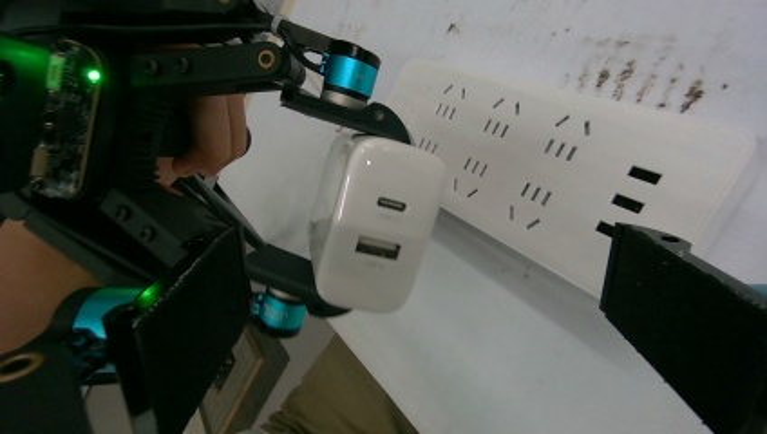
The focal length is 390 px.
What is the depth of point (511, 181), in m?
0.213
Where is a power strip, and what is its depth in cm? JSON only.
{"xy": [568, 161], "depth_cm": 19.4}
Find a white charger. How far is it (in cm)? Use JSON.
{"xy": [382, 187], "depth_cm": 8.2}
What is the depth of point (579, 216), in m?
0.185
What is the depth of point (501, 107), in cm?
22.9
